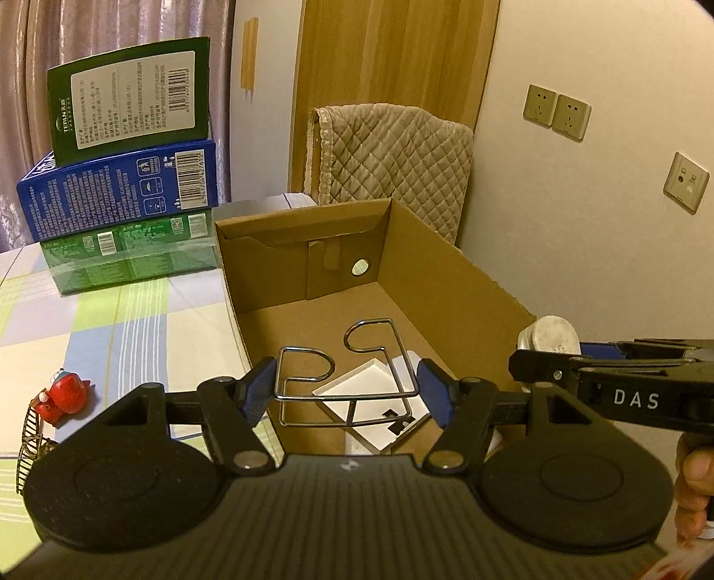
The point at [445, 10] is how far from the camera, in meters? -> 0.535 meters
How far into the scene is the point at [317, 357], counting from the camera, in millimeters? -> 359 millimeters
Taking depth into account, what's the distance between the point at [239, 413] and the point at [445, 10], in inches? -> 32.5 inches
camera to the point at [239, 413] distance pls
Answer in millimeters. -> 78 millimeters
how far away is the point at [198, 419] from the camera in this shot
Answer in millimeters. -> 86 millimeters
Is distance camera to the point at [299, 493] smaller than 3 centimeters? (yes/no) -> No
